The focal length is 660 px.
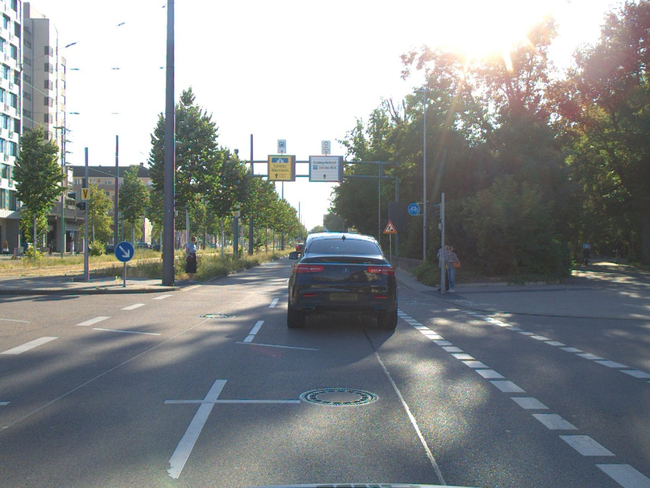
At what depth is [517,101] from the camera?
38819 millimetres

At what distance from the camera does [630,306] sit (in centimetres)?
1694

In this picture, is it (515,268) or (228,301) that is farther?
(515,268)

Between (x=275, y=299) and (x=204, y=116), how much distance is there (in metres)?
13.0

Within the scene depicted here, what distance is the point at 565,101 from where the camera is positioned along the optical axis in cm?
4336

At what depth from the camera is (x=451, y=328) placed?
12.4 metres

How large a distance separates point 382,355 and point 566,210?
102 ft

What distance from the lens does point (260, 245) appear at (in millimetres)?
59656

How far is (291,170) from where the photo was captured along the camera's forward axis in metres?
44.4

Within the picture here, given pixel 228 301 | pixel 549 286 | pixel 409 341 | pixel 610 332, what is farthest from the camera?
pixel 549 286

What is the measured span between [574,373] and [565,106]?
38.7m

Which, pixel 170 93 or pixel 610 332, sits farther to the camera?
pixel 170 93

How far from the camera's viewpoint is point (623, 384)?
23.4ft

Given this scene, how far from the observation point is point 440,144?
3573cm

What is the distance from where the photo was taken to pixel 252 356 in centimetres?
881

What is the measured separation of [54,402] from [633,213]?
51890mm

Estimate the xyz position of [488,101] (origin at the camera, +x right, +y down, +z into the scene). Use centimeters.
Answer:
(1133, -940, 4510)

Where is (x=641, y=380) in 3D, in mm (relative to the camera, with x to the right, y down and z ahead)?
(3548, 1459, 7315)

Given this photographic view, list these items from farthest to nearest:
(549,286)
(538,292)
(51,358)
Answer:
(549,286) > (538,292) > (51,358)

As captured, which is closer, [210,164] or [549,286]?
[549,286]

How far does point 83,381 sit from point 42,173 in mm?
35454

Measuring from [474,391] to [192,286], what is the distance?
1776 centimetres

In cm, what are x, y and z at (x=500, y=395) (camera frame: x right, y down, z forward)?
(180, 149, 672)
